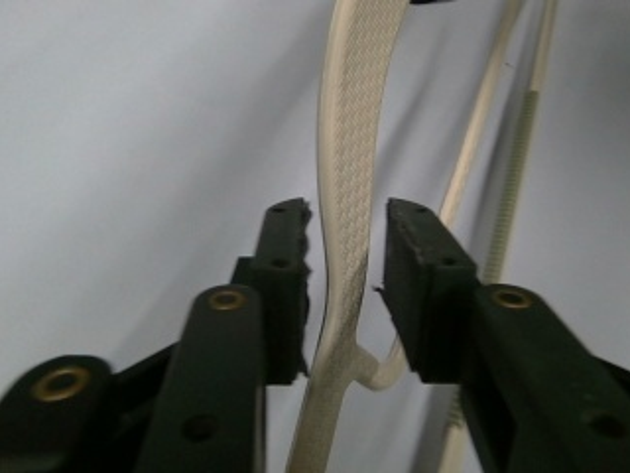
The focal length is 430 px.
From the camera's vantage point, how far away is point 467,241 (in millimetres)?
176

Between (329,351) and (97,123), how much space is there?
0.440 feet

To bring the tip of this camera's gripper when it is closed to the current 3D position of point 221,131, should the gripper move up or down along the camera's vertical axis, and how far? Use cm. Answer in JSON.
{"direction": "up", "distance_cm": 5.1}

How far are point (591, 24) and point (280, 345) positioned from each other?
262 millimetres

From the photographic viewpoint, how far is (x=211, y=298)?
74 mm

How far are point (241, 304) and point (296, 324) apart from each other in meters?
0.01

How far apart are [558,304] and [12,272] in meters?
0.20

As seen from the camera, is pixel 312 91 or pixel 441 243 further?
pixel 312 91

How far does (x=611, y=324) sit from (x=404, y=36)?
16.0cm

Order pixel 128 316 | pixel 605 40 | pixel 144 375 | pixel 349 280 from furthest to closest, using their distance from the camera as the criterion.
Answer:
pixel 605 40 > pixel 128 316 > pixel 349 280 > pixel 144 375

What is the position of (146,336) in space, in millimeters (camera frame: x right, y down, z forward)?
(-57, 33, 144)

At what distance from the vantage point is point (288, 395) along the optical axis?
140mm

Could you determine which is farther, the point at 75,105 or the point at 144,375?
the point at 75,105

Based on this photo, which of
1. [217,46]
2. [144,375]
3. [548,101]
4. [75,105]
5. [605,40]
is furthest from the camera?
[605,40]

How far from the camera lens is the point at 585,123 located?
21.0 centimetres

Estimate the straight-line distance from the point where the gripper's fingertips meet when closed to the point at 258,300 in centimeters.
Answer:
4.5

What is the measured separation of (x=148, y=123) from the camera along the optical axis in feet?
0.56

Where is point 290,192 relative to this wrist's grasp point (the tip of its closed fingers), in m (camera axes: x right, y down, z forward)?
(-0.020, -0.025, 0.057)

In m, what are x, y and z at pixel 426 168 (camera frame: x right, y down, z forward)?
(0.048, -0.029, 0.185)

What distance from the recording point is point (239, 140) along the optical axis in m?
0.17

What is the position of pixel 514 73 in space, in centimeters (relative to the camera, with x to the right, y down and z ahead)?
(10.0, -8.2, 21.3)

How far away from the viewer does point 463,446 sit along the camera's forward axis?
0.15 metres

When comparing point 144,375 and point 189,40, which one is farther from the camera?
point 189,40

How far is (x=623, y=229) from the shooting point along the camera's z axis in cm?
19.2

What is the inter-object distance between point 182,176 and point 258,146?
33 millimetres

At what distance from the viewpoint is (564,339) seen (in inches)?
2.48

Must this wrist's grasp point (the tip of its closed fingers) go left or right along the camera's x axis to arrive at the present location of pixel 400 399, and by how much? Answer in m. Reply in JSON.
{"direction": "right", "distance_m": 0.020}
